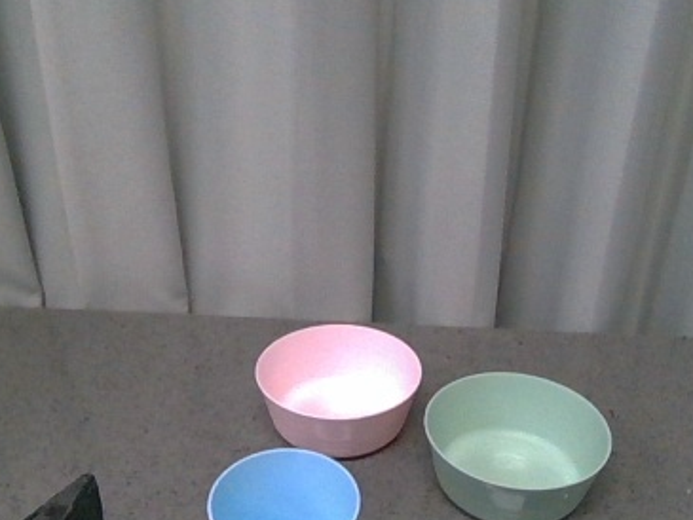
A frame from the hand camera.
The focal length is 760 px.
**Estimate how far from the lens the spot at pixel (143, 116) is. Reply in plain English.**
62.1 cm.

**depth check: the spot at pixel (523, 336) vs the spot at pixel (599, 445), which is farther
Reply in plain English.**
The spot at pixel (523, 336), I'd say.

**I want to know how far the spot at pixel (464, 367) is from the spot at pixel (673, 481). Reply in plain English.**
Looks like 18.7 cm.

**How far into the scene is the spot at pixel (74, 2), counting from the camera? Reply in plain English.**
I'd say 56.9 cm.

